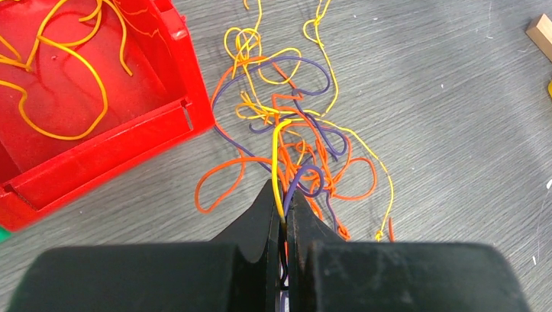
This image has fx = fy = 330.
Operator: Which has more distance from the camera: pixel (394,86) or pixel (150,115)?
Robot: Pixel (394,86).
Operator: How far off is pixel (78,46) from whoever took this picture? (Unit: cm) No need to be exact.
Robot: 22cm.
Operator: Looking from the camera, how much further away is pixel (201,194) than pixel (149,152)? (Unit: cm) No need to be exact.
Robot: 4cm.
